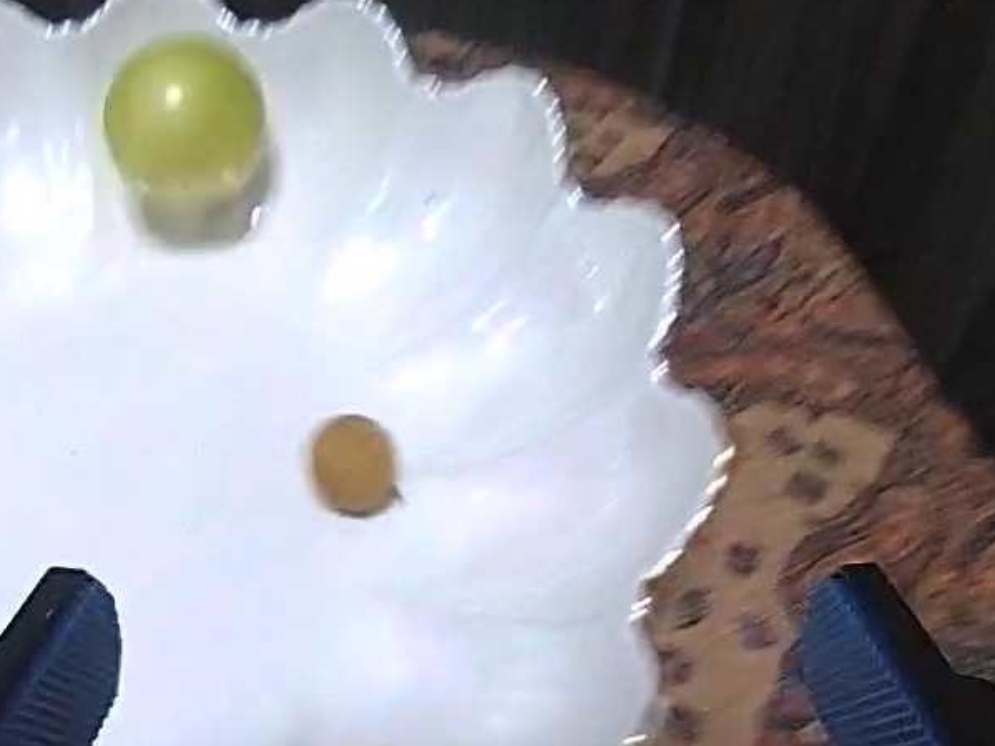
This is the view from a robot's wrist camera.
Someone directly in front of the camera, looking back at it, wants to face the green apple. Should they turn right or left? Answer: Right.
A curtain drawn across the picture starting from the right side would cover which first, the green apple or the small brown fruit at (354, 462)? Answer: The small brown fruit.
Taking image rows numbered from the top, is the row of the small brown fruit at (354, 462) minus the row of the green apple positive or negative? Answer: Positive.
